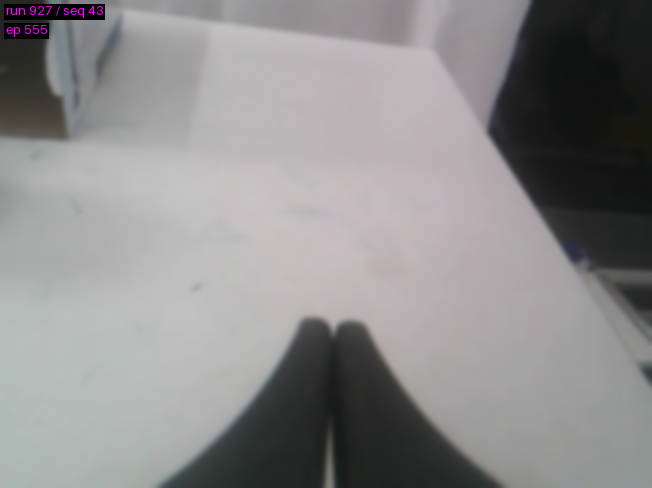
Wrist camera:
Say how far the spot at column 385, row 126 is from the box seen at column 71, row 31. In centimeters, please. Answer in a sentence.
They're about 28.2 cm apart.
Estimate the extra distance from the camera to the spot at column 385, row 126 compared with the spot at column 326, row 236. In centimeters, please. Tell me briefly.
Just about 14.8 cm.
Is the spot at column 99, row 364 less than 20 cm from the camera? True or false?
false
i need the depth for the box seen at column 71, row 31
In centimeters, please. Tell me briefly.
Around 41.8 cm.
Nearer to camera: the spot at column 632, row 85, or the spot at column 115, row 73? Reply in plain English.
The spot at column 115, row 73, by the look of it.
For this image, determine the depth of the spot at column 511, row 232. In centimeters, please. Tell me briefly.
About 45.7 cm.
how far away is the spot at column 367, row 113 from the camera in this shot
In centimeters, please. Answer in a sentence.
The camera is 58.0 cm from the spot at column 367, row 113.
